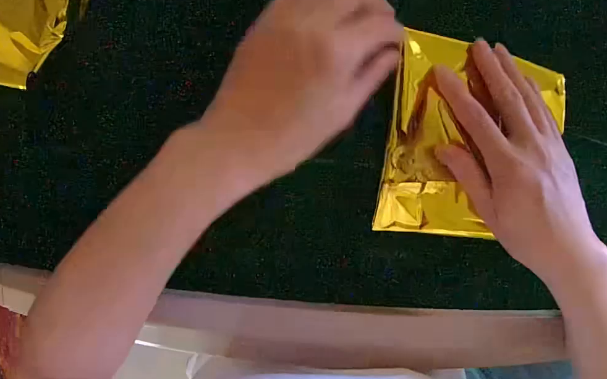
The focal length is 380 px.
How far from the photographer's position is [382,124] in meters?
0.25

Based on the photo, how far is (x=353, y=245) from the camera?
257 mm

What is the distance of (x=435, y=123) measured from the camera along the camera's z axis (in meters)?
0.24

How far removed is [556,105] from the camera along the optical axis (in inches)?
9.07

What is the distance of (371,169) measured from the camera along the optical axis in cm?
25.1

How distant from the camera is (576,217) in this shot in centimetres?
19.6

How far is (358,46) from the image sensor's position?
17.8 centimetres
